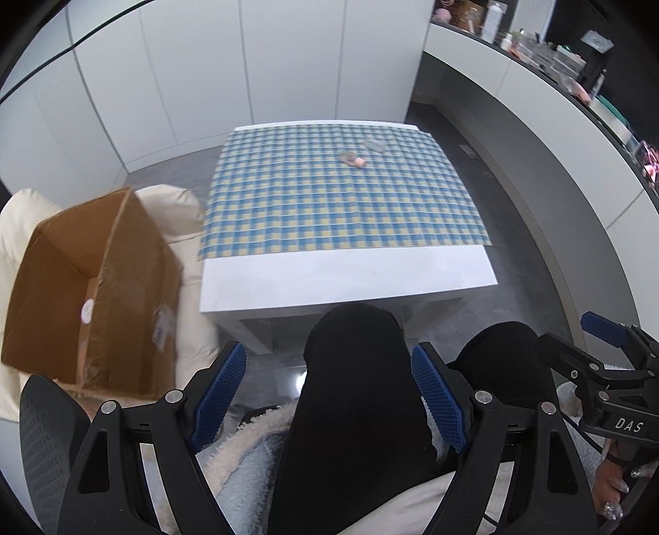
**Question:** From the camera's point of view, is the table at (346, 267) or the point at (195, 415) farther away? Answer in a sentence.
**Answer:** Looking at the point at (195, 415) and the table at (346, 267), the one further back is the table at (346, 267).

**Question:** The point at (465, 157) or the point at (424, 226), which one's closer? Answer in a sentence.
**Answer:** Comparing the point at (424, 226) and the point at (465, 157), the smaller distance from the camera belongs to the point at (424, 226).

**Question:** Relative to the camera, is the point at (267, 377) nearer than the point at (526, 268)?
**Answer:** yes

